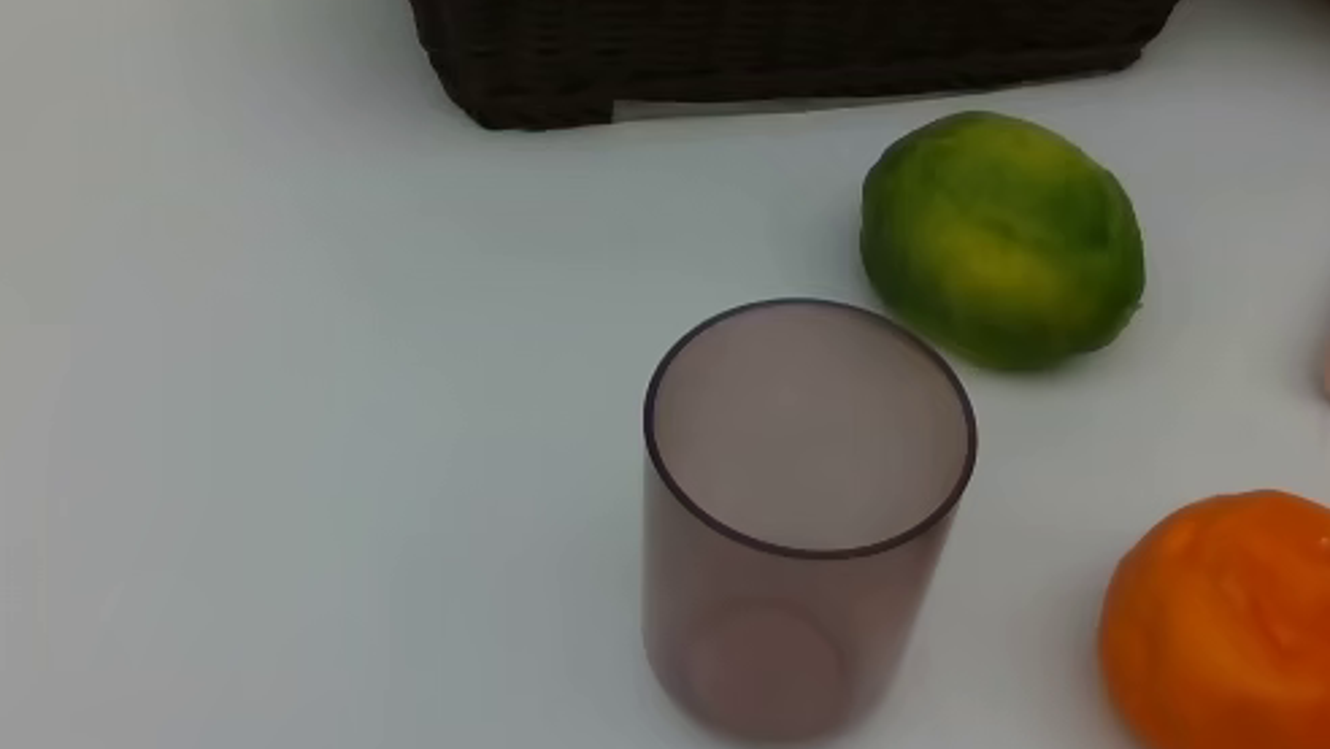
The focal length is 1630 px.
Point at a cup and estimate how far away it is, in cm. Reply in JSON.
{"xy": [806, 515], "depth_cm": 36.2}
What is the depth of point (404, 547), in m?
0.421
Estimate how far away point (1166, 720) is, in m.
0.360
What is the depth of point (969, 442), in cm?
32.4
